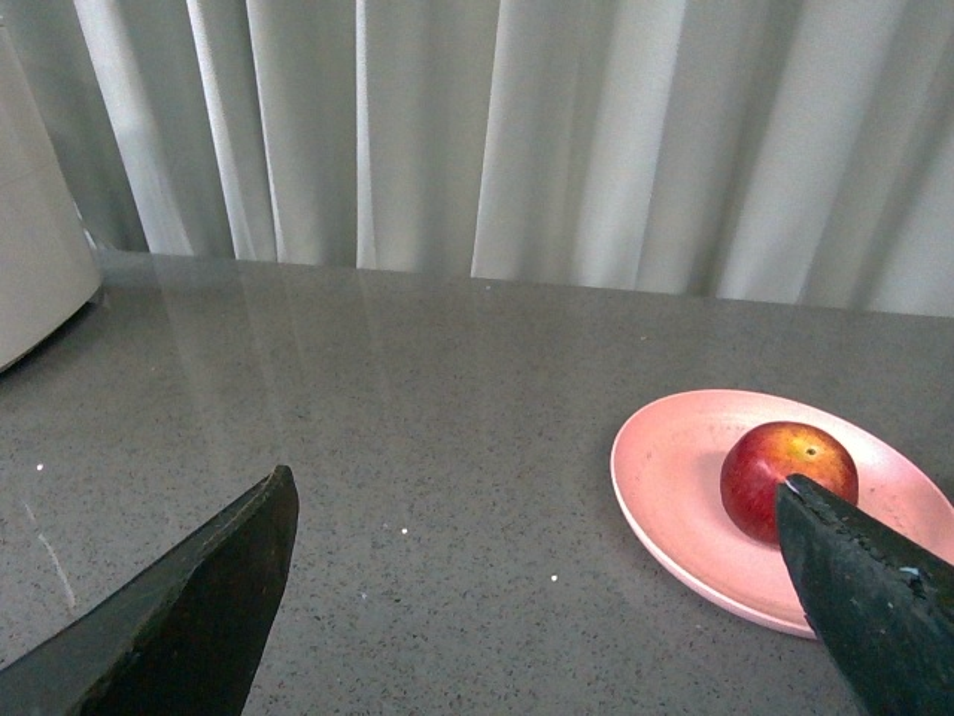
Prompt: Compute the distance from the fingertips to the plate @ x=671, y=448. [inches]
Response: approx. 15.8 inches

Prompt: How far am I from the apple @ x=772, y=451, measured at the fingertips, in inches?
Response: approx. 12.8 inches

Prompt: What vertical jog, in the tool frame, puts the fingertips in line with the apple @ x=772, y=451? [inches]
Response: 6.4 inches down

